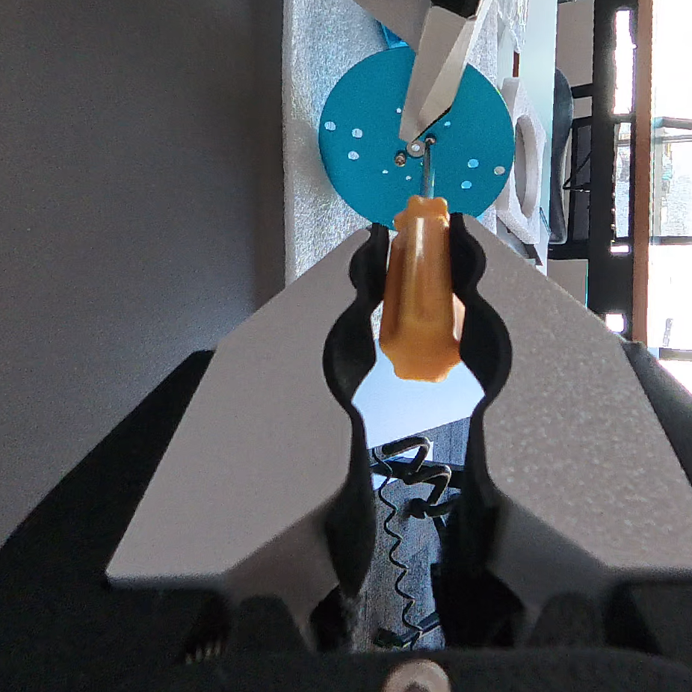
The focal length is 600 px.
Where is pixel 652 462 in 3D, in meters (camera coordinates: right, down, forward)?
(0.039, 0.014, 0.073)

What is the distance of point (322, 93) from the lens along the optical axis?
0.241 m

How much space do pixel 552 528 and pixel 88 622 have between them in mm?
49

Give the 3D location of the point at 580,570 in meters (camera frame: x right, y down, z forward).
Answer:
(0.026, 0.024, 0.065)

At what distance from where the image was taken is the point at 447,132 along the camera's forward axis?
0.746ft

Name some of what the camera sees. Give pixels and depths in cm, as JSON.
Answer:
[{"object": "orange-handled screwdriver", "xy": [418, 308], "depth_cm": 12.4}]

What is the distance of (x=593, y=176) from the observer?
4.381 ft

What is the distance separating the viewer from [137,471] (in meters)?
0.081

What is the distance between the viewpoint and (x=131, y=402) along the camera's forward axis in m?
0.180

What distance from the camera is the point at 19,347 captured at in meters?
0.152

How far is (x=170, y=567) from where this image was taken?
7.0 cm

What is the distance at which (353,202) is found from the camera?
0.259 metres
